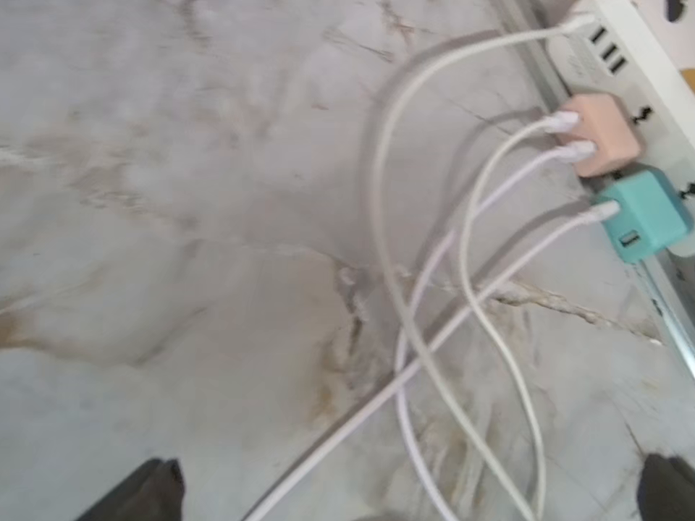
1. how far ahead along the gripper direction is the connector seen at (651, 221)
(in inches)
6.7 inches
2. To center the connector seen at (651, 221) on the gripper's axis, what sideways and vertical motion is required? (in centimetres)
right 12.5 centimetres / down 3.7 centimetres
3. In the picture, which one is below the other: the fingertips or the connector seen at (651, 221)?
the fingertips
